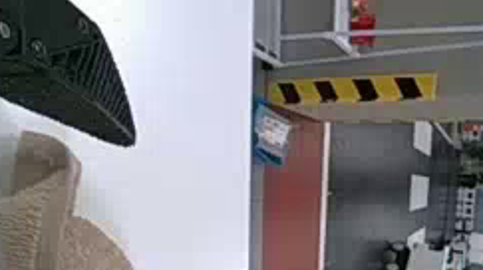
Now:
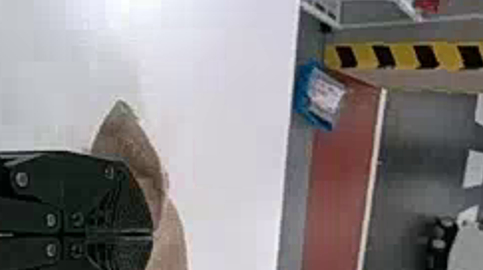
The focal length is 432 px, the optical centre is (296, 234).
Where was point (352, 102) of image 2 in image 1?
[299, 136]
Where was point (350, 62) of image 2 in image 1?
[294, 98]
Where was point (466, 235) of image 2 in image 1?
[417, 256]
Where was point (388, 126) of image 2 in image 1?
[334, 157]
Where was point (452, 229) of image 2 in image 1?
[403, 252]
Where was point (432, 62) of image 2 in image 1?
[372, 94]
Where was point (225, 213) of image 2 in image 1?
[191, 258]
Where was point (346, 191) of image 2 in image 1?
[300, 223]
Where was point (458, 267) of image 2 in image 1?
out of view
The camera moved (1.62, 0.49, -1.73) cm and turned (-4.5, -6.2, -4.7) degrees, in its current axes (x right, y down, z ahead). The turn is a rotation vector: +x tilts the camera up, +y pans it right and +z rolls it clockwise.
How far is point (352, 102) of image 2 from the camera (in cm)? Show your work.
Same point in image 1: (299, 136)
Lens distortion: small
Without the rotation = (299, 136) rotated by (4.5, 6.2, 4.7) degrees = (356, 101)
Parallax in x = 356 - 352 = 4 px, too small to triangulate
Depth ≈ 250.6 cm
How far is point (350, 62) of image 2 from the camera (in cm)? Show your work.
Same point in image 1: (294, 98)
Lens distortion: small
Without the rotation = (294, 98) rotated by (4.5, 6.2, 4.7) degrees = (355, 61)
Parallax in x = 355 - 350 = 5 px, too small to triangulate
Depth ≈ 203.2 cm
